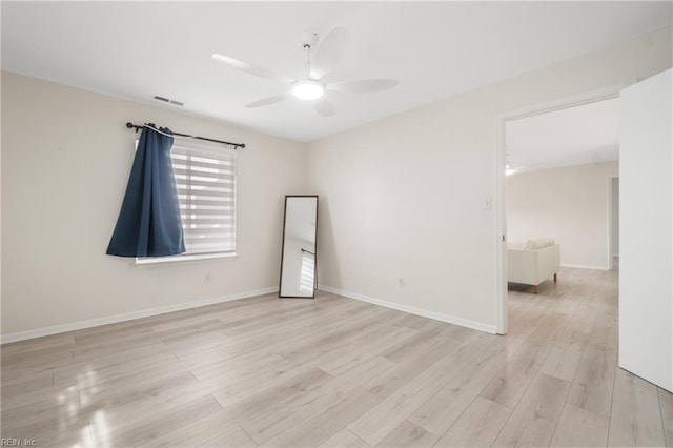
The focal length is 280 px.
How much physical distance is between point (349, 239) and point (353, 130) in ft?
5.48

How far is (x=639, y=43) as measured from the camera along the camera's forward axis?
6.99ft

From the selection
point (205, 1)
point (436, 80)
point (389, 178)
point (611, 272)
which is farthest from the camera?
point (611, 272)

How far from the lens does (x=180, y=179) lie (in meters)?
3.66

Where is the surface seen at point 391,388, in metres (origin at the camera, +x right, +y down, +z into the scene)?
(0.38, 1.13, 1.91)

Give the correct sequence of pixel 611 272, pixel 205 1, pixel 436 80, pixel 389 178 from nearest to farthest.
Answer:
1. pixel 205 1
2. pixel 436 80
3. pixel 389 178
4. pixel 611 272

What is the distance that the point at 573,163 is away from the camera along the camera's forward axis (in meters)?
6.76

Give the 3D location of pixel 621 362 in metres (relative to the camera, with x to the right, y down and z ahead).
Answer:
(2.18, 1.06, 2.12)

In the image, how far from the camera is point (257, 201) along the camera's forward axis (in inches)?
173

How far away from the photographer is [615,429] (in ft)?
4.91

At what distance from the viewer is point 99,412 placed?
1.66 metres

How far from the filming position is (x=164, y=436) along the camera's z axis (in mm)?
1466

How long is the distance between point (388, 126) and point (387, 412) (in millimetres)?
3278

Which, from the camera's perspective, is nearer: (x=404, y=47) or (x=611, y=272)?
(x=404, y=47)

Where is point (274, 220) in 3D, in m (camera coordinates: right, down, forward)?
(-1.02, -0.06, 4.63)

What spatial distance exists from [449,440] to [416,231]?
2.33m

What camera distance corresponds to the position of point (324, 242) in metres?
4.73

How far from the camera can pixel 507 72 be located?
2.64 metres

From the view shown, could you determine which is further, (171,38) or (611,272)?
(611,272)

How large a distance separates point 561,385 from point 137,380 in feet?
9.84

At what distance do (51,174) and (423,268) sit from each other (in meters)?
4.15

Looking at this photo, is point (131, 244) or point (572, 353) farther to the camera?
point (131, 244)

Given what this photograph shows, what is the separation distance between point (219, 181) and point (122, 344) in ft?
7.42
